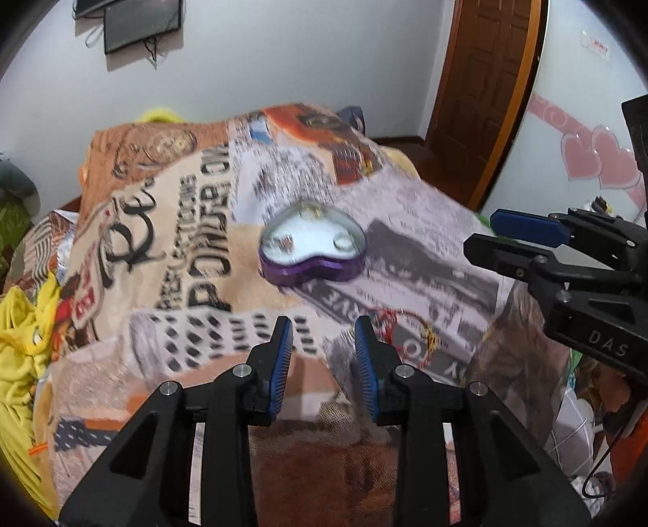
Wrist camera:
Which of these two is further from the camera: the purple heart-shaped jewelry box seen at [312, 248], the wooden door seen at [481, 81]? -> Looks like the wooden door.
Check whether the distance from the camera to the spot at [286, 312] is below 30 centimetres. -> yes
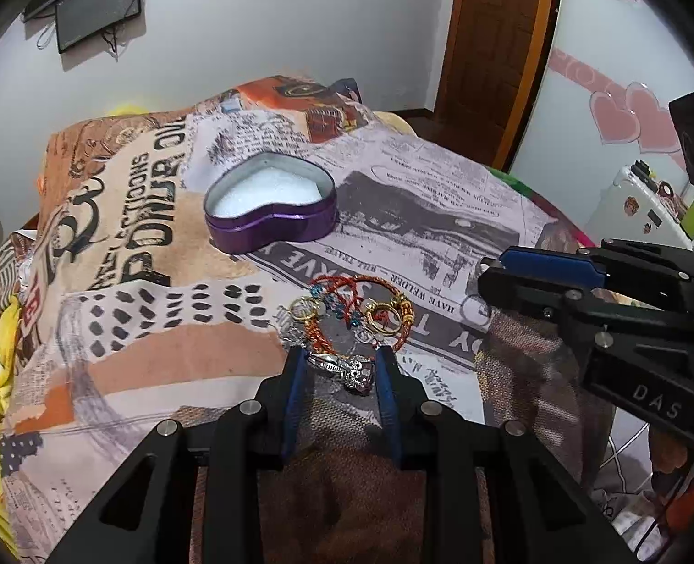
Which of these two is further from the camera: the spot at [352, 131], the purple heart tin seen at [270, 217]? -> Looks like the spot at [352, 131].
Check whether the distance from the camera to the spot at [383, 381] is below 4.1 centimetres. -> no
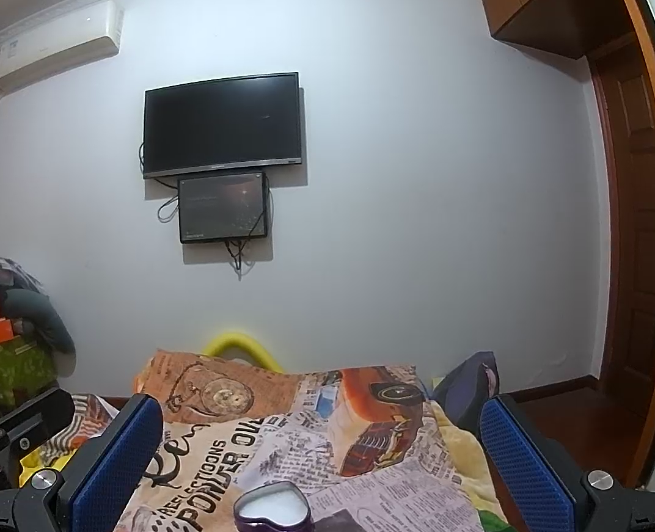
Which of these two is further from the camera: the tin seen at [274, 512], the spot at [158, 42]? -> Looks like the spot at [158, 42].
Check whether the distance from the camera to the spot at [464, 255] is below 340 centimetres. -> yes
